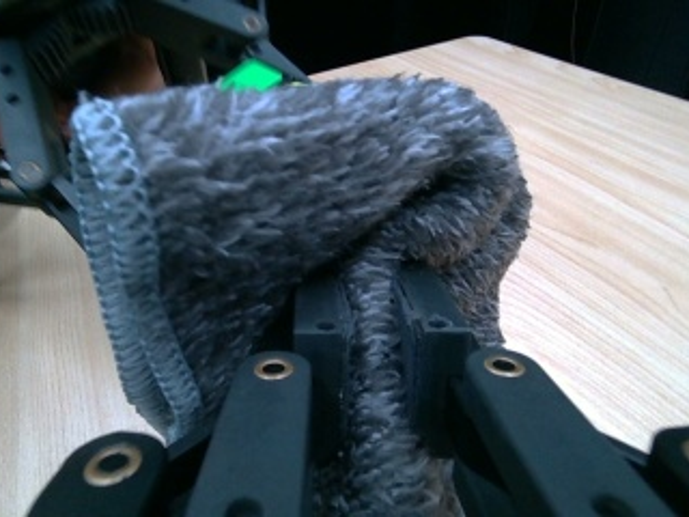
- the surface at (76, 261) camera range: 305 mm.
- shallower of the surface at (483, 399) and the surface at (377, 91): The surface at (483, 399).
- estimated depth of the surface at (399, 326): 83 mm.
